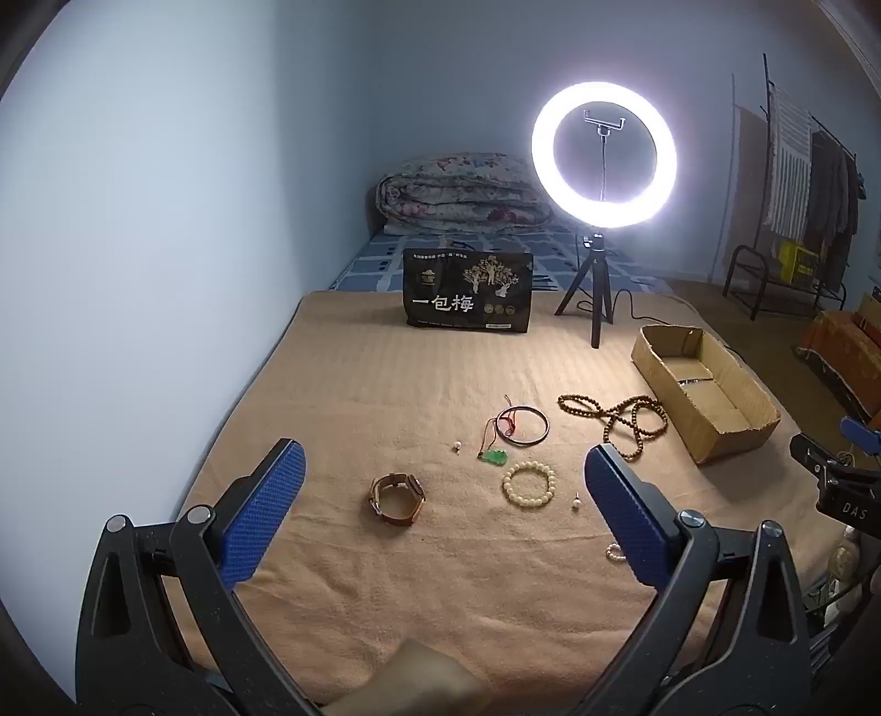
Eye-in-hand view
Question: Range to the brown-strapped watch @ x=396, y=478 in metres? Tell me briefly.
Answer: Depth: 0.344 metres.

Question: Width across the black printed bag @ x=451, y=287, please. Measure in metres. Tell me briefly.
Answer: 0.142 metres wide.

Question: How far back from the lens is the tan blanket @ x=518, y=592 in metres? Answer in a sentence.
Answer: The tan blanket @ x=518, y=592 sits about 0.244 metres away.

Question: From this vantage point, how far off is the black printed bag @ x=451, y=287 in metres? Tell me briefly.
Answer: 0.609 metres or so.

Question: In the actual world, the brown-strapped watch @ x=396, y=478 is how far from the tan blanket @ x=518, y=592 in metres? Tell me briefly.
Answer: Roughly 0.176 metres.

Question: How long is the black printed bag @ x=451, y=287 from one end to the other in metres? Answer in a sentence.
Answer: I make the black printed bag @ x=451, y=287 about 0.233 metres.

